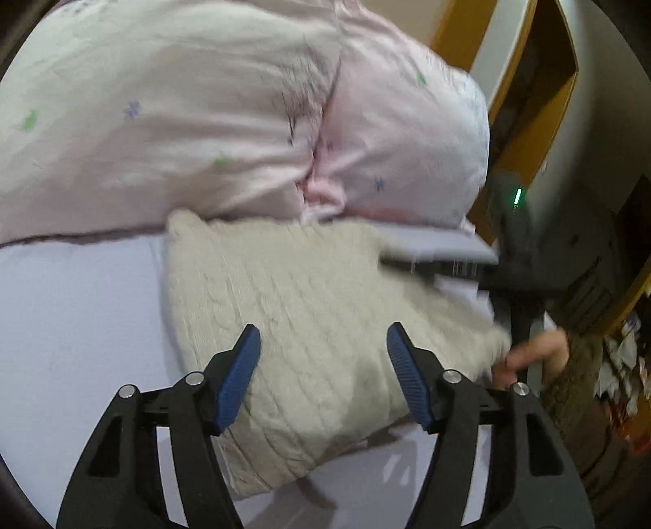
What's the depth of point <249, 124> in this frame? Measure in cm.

approx. 23.9 centimeters

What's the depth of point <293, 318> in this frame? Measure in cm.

approx. 16.4 centimeters

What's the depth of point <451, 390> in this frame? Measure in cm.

approx. 6.6 centimeters

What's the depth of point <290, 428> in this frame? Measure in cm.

approx. 10.2 centimeters

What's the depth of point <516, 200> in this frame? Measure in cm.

approx. 16.4 centimeters

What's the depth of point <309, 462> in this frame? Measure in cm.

approx. 9.6 centimeters

